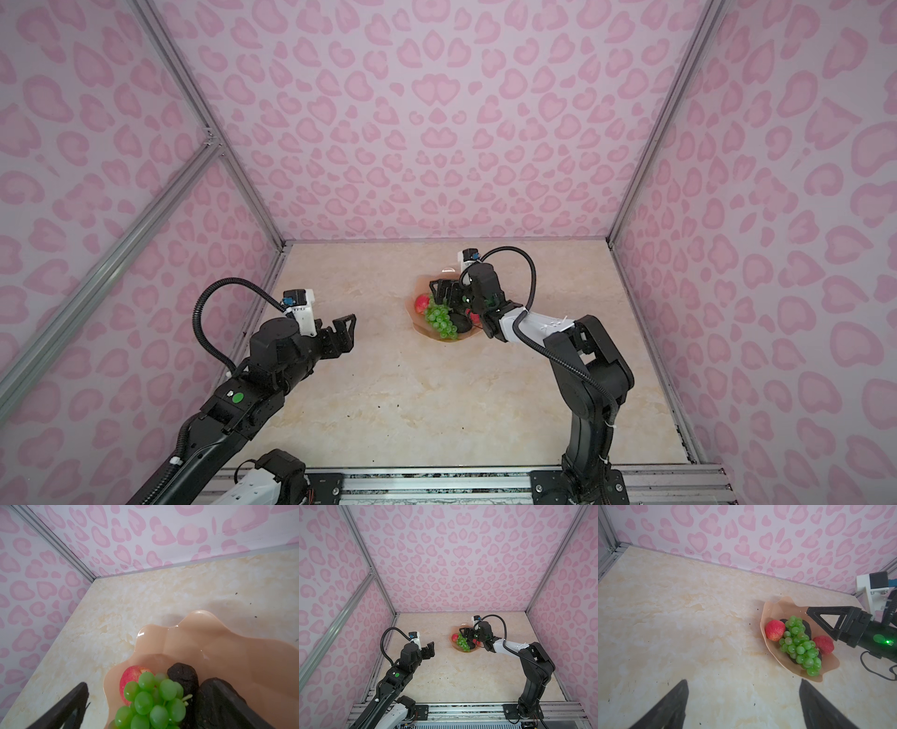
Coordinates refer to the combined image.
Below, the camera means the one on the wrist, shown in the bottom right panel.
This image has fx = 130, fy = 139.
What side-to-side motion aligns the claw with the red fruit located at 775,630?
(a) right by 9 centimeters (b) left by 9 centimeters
a
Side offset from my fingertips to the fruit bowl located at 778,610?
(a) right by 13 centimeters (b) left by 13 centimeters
a
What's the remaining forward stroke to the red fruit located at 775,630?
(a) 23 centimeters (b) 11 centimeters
a
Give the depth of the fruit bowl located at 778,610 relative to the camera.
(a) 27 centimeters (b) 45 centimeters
b
